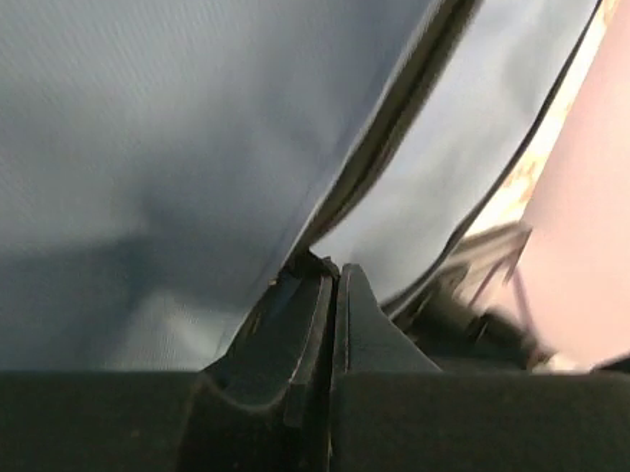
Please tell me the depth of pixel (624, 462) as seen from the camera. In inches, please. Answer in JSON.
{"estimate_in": 1.2}

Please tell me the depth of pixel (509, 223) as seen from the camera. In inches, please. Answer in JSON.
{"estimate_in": 28.9}

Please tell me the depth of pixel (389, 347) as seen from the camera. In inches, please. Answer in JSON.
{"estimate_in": 3.5}

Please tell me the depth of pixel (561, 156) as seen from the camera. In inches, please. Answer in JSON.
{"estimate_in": 29.9}

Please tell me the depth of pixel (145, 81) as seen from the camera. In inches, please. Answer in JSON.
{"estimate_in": 4.3}

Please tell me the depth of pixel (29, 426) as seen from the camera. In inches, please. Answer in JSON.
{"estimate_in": 1.3}

